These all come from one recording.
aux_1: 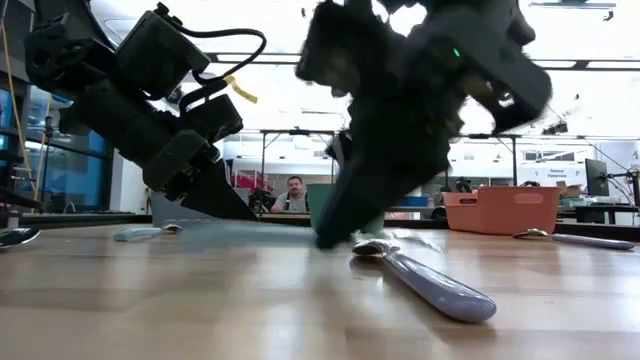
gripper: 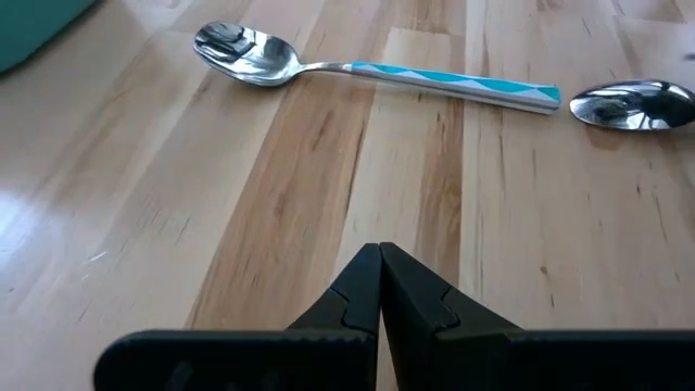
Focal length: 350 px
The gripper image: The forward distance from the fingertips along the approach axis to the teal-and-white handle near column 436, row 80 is 8 cm.
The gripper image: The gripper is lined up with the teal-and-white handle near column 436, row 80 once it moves 3 cm right and 5 cm up.
